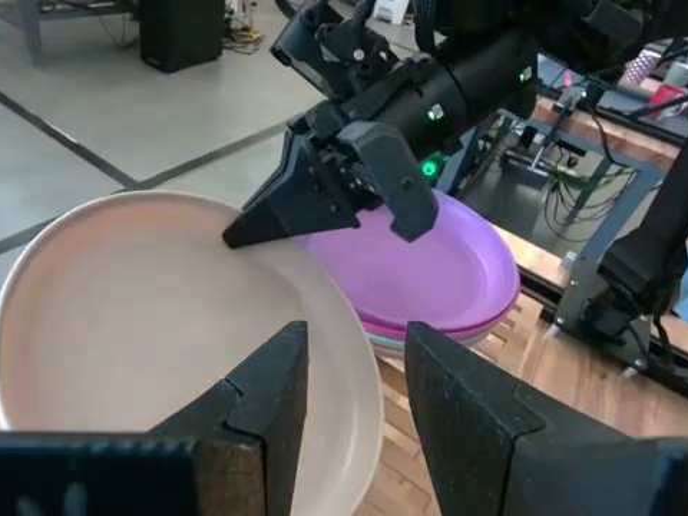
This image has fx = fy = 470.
Q1. Does the TCP fall short of the pale peach plate near (136, 308) after 5 centimetres along its heading?
A) Yes
B) No
A1. A

Q2. Do we move right or left to line up with the pale peach plate near (136, 308)?
A) right
B) left
A2. B

Q3. Determine if the end effector, advanced 20 centimetres along its pointing direction, would still be short of the purple plate near (442, 280).
A) Yes
B) No
A3. A

Q4. What's the left-right separation from the fingertips to the purple plate near (442, 280)?
A) left by 8.8 centimetres
B) right by 8.8 centimetres
A4. B

